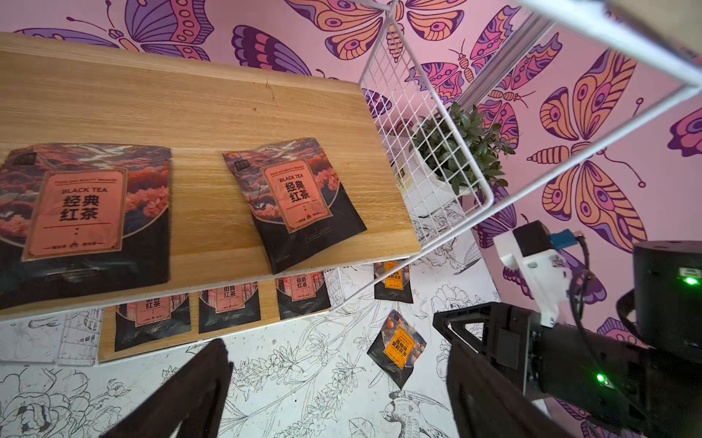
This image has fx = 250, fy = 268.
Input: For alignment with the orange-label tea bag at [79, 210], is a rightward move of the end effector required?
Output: No.
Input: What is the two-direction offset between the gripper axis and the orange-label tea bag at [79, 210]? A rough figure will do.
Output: The gripper should go 0.14 m to the left and 0.03 m up.
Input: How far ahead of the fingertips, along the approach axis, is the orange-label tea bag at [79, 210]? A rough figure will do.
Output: Close to 0.06 m.
